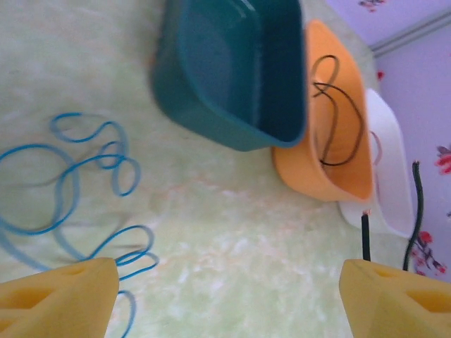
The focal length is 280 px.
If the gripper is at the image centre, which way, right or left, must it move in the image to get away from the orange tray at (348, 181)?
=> left
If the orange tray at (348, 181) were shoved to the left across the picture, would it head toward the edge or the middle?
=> the middle
